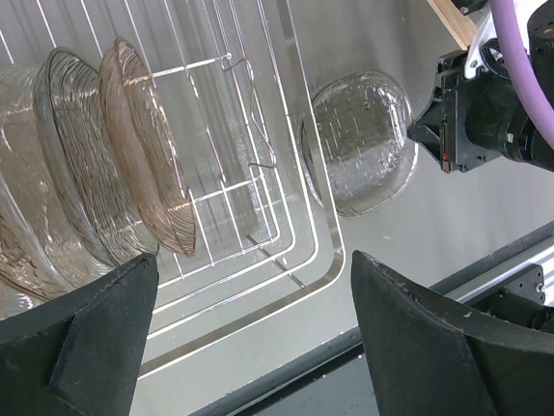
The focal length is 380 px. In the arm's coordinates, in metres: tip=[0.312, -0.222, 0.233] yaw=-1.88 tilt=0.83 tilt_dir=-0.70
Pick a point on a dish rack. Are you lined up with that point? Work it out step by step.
Dish rack: at (216, 42)
Spot straight below the gripper: (165, 207)
Offset right in the picture ≈ 0.049 m
Offset up in the picture ≈ 0.149 m
Picture right, in the arm's axes = (cos(yaw), sin(yaw)) = (cos(-1.88), sin(-1.88)) = (-0.304, -0.953)
Picture up, in the arm's axes = (-sin(yaw), cos(yaw)) = (0.953, -0.304)
Move = offset right × picture right + offset up × picture up = 0.049 × (-0.304, -0.953) + 0.149 × (0.953, -0.304) = (0.127, -0.092) m
Target = tip + move = (0.312, -0.222) + (0.127, -0.092) = (0.439, -0.314) m
Length of the move = √(0.127² + (-0.092)²) = 0.157 m
Lined up (within 0.02 m)? 0.157 ≥ 0.02, so no
